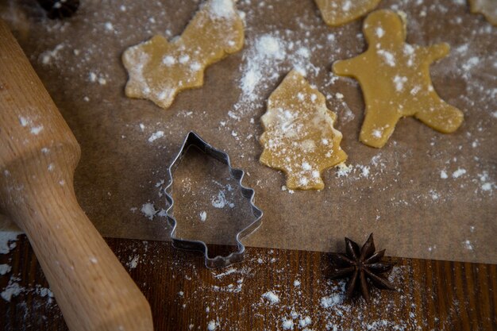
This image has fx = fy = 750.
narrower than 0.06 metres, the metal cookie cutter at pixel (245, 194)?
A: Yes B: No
A
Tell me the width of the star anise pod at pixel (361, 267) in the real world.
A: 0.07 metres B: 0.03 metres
B
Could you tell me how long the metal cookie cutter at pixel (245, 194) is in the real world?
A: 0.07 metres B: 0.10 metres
A
